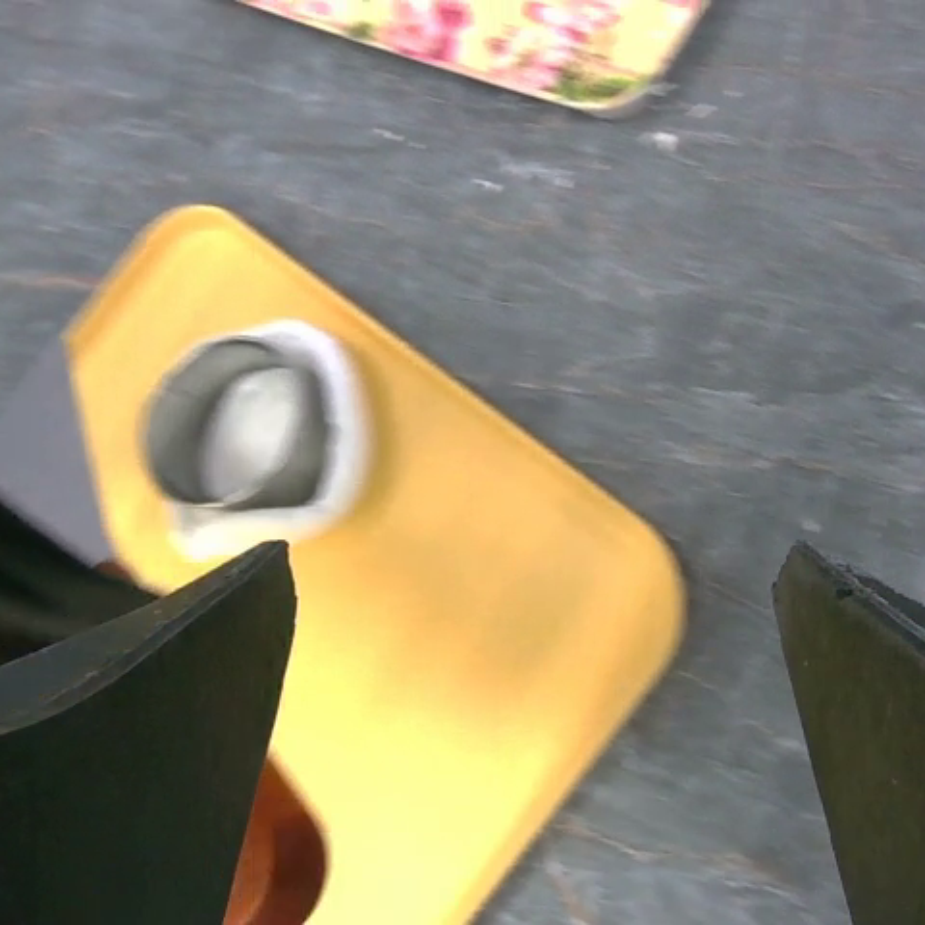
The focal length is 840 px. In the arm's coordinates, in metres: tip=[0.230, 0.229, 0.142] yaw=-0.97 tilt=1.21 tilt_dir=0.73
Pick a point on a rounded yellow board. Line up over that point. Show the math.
Rounded yellow board: pixel (494, 586)
Spot straight below the gripper: (671, 631)
Error right in the image: about -0.062 m
Error up in the image: about 0.019 m
Image right, in the arm's axes = (cos(yaw), sin(yaw)) = (cos(-0.97), sin(-0.97)) = (0.565, -0.825)
Image up, in the arm's axes = (-sin(yaw), cos(yaw)) = (0.825, 0.565)
Move = error right * image right + error up * image up = -0.062 * (0.565, -0.825) + 0.019 * (0.825, 0.565) = (-0.019, 0.062) m
Goal = tip + move = (0.230, 0.229) + (-0.019, 0.062) = (0.211, 0.291) m
Length of the move = sqrt((-0.019)^2 + 0.062^2) = 0.065 m
Lined up before moving (within 0.02 m)? 0.065 >= 0.02, so no
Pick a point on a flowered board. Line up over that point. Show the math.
Flowered board: pixel (579, 52)
Spot straight below the gripper: (671, 631)
Error right in the image: about -0.026 m
Error up in the image: about 0.235 m
Image right, in the arm's axes = (cos(yaw), sin(yaw)) = (cos(-0.97), sin(-0.97)) = (0.565, -0.825)
Image up, in the arm's axes = (-sin(yaw), cos(yaw)) = (0.825, 0.565)
Move = error right * image right + error up * image up = -0.026 * (0.565, -0.825) + 0.235 * (0.825, 0.565) = (0.179, 0.154) m
Goal = tip + move = (0.230, 0.229) + (0.179, 0.154) = (0.409, 0.383) m
Length of the move = sqrt(0.179^2 + 0.154^2) = 0.236 m
Lined up before moving (within 0.02 m)? 0.236 >= 0.02, so no
